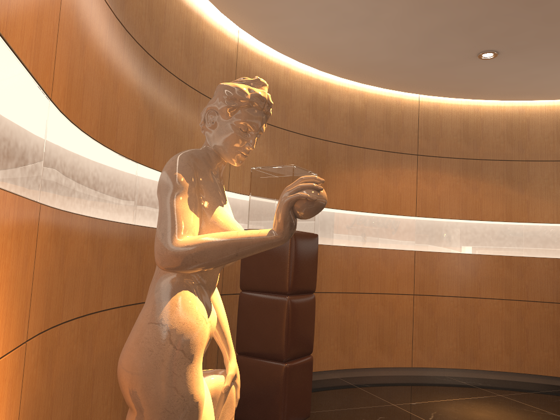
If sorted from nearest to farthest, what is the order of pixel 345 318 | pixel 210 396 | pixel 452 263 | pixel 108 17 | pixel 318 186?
pixel 318 186 < pixel 210 396 < pixel 108 17 < pixel 345 318 < pixel 452 263

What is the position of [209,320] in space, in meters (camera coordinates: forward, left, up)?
(1.29, 0.19, -0.29)

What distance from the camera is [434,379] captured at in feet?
18.1

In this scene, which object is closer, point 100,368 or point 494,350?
point 100,368

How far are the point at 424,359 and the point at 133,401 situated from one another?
5.06 metres

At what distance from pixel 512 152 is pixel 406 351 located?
2.72m

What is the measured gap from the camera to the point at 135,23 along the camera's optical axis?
9.98 feet

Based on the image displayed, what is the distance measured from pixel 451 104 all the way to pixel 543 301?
8.43 ft

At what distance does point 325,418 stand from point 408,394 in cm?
127

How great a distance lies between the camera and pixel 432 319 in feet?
18.7

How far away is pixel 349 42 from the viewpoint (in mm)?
4524

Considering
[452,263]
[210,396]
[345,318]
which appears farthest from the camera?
[452,263]

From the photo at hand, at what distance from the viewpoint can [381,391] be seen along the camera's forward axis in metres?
4.89

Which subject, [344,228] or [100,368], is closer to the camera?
[100,368]

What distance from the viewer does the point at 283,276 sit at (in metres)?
3.61

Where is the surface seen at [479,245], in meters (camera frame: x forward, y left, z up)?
(5.80, -2.39, -0.43)

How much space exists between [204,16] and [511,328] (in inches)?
188

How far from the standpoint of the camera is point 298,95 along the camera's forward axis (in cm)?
514

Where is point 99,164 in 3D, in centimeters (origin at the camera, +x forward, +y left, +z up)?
(263, 98, 24)

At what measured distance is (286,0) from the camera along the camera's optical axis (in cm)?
383

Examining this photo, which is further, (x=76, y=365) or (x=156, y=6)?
(x=156, y=6)

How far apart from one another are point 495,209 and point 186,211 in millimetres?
5390

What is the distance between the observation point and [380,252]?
560cm
